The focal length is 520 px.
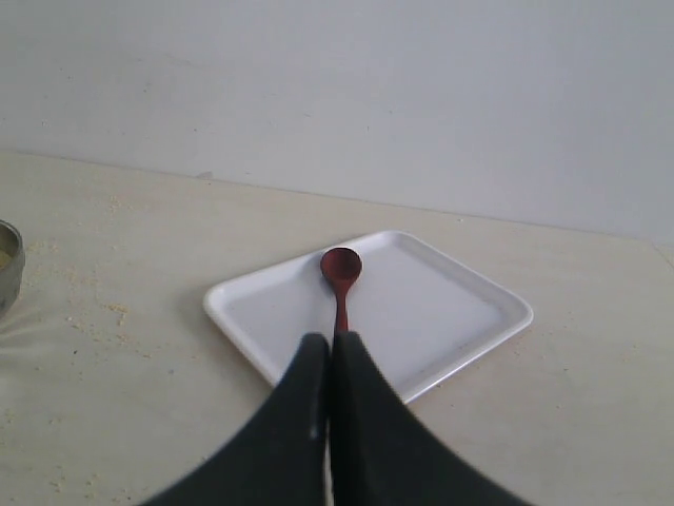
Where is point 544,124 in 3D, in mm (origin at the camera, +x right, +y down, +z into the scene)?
(250, -126, 621)

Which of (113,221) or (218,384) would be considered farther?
(113,221)

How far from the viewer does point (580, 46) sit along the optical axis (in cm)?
57.4

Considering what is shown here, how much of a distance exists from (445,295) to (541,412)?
0.150 m

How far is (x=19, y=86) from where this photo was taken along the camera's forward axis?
674mm

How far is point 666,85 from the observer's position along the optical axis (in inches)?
22.96

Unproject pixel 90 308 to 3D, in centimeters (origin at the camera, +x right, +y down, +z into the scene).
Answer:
(-20.6, 6.5, 44.0)

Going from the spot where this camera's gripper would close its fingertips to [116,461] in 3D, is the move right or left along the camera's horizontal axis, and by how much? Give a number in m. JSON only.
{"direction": "left", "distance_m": 0.132}

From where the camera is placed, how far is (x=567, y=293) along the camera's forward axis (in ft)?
1.803

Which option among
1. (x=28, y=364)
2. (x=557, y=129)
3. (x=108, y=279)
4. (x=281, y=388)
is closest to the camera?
(x=281, y=388)

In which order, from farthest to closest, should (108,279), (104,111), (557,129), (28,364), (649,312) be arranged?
(104,111) → (557,129) → (649,312) → (108,279) → (28,364)

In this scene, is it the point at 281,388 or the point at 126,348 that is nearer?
the point at 281,388

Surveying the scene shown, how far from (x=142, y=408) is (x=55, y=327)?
0.117 m

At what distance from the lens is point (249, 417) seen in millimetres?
357

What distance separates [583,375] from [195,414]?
31.3 centimetres

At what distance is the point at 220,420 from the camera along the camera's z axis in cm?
35.3

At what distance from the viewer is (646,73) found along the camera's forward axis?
22.82 inches

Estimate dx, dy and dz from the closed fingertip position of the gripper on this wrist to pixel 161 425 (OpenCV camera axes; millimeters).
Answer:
(-113, 96, 224)

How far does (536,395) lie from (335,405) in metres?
0.364

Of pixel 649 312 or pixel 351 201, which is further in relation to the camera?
pixel 351 201

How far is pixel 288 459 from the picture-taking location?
0.227ft

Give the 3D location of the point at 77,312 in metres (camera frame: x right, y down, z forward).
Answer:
(-0.213, 0.068, 0.434)

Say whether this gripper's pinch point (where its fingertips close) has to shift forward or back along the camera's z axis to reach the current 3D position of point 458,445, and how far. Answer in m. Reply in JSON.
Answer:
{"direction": "forward", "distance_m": 0.237}

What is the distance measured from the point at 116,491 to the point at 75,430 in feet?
0.185

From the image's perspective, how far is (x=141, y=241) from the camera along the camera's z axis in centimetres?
54.3

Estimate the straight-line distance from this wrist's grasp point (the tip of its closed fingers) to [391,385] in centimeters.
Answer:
29.5

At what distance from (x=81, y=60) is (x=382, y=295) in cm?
47.4
